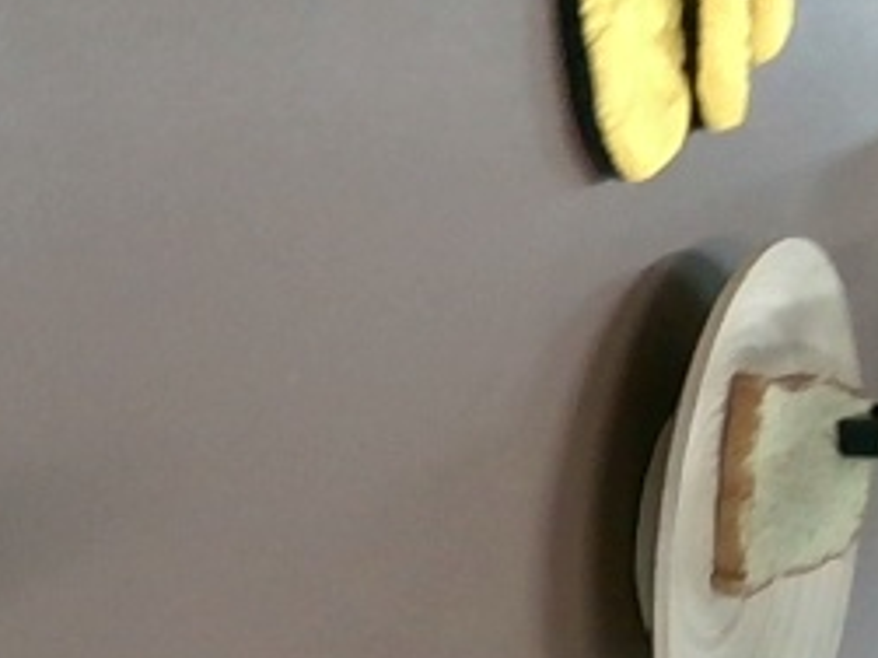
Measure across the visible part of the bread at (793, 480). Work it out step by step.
Physical span: about 10.9 cm
Endpoints: (787, 576), (800, 377)
Span in pixels = sqrt((800 - 787)^2 + (576 - 377)^2) = 199 px
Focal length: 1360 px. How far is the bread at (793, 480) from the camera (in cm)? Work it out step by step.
Depth = focal length * physical span / span in pixels = 1360 * 10.9 / 199 = 74.5 cm
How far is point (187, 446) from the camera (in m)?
0.397
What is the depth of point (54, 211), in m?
0.348
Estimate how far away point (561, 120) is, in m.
0.567
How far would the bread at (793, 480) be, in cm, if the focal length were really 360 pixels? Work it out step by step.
Depth = focal length * physical span / span in pixels = 360 * 10.9 / 199 = 19.7 cm
